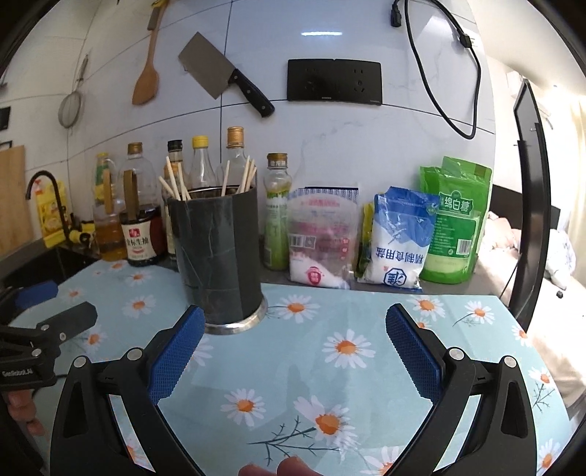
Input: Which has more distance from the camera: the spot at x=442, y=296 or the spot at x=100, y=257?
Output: The spot at x=100, y=257
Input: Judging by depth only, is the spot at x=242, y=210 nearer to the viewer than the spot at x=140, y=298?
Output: Yes
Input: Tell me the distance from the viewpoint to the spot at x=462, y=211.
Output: 32.7 centimetres
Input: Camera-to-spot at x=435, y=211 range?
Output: 31.8 centimetres
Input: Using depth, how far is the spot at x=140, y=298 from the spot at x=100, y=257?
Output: 26.4 centimetres
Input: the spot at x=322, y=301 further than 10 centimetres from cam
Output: Yes
